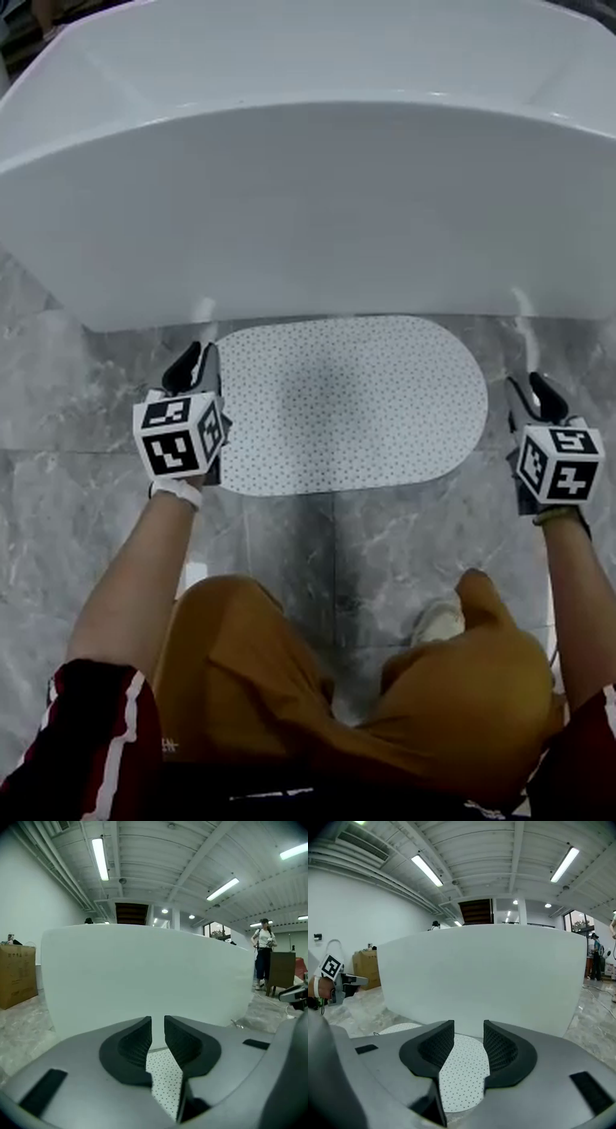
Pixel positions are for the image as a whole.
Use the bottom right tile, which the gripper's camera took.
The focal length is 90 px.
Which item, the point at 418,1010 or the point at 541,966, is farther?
the point at 418,1010

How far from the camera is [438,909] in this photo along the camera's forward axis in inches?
131.94

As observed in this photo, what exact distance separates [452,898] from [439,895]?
20.38 inches

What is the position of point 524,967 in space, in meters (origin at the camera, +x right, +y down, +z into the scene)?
(0.242, -0.030, 0.306)

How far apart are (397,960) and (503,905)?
14.759ft

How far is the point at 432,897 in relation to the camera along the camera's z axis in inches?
113.67

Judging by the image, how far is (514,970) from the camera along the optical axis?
1.055ft

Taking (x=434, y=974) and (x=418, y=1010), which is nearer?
(x=434, y=974)

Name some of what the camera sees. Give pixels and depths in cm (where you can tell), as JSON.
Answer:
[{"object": "mat", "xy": [463, 1074]}, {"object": "tub wall", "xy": [484, 978], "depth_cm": 36.6}]

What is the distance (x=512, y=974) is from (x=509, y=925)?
0.632ft

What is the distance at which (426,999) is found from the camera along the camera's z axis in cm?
49.7

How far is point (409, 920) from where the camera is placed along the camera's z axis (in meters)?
2.694

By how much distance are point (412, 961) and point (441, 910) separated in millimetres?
4094

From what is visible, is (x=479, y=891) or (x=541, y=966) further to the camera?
(x=479, y=891)

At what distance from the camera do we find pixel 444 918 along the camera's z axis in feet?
14.947

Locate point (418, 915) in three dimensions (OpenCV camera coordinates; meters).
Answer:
(-1.700, -2.240, 2.964)

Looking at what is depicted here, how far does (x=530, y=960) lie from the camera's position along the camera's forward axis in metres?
0.294

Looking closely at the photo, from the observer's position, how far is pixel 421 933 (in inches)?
16.43
